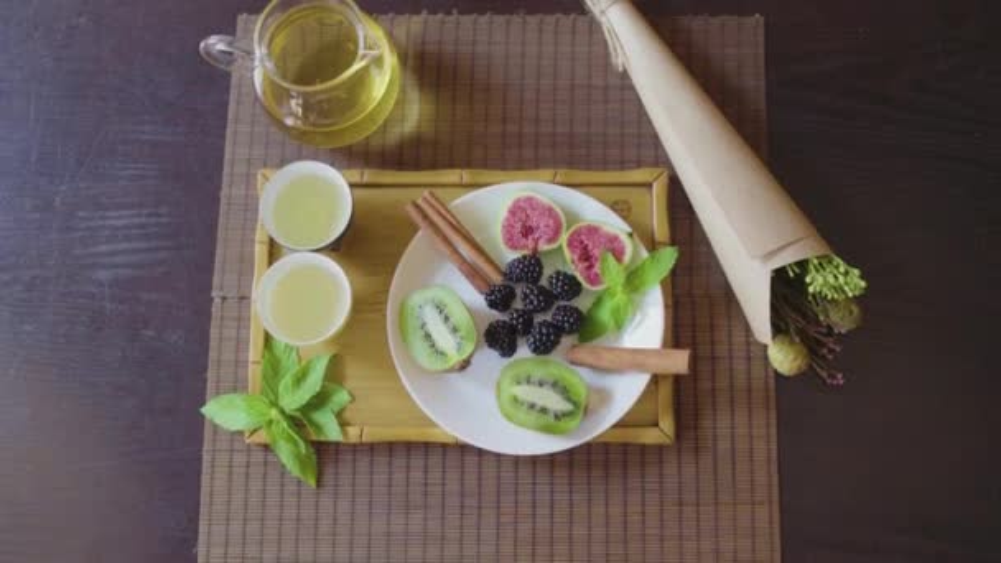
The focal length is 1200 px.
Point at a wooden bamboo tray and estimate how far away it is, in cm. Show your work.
Location: (379, 267)
Edge pixels: (251, 330), (669, 241)
Apparent size = √((669 − 251)² + (330 − 241)²) = 427 px
Physical size ≈ 29.1 cm
Depth = focal length × physical size / apparent size = 1200 × 29.1 / 427 = 81.8 cm
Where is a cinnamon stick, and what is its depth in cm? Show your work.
Location: (631, 359)
Edge pixels: (567, 354), (689, 362)
Apparent size = √((689 − 567)² + (362 − 354)²) = 122 px
Physical size ≈ 7.8 cm
Depth = focal length × physical size / apparent size = 1200 × 7.8 / 122 = 76.7 cm
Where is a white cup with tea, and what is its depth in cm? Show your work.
Location: (303, 298)
Edge pixels: (257, 315), (349, 282)
Apparent size = √((349 − 257)² + (315 − 282)²) = 98 px
Physical size ≈ 6.5 cm
Depth = focal length × physical size / apparent size = 1200 × 6.5 / 98 = 79.6 cm
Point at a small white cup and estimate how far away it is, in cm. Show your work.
Location: (284, 270)
Edge pixels: (254, 298), (349, 290)
Apparent size = √((349 − 254)² + (298 − 290)²) = 95 px
Physical size ≈ 6.3 cm
Depth = focal length × physical size / apparent size = 1200 × 6.3 / 95 = 79.6 cm
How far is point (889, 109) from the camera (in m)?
0.853
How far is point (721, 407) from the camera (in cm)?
80.5
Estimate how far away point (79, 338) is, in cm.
85.0
